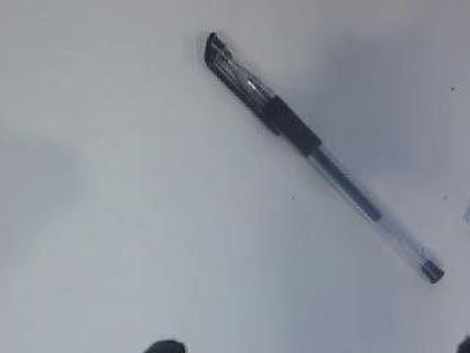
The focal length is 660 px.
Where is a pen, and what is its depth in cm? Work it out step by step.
Pixel: (274, 112)
Endpoints: (206, 45), (439, 278)
Size in the image = √((439 - 206)² + (278 - 45)²) = 330 px
Real size ≈ 15.0 cm
Depth = focal length × real size / size in the image = 660 × 15.0 / 330 = 30.0 cm
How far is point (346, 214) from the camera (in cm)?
30.8
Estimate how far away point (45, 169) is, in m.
0.288
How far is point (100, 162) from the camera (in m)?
0.292
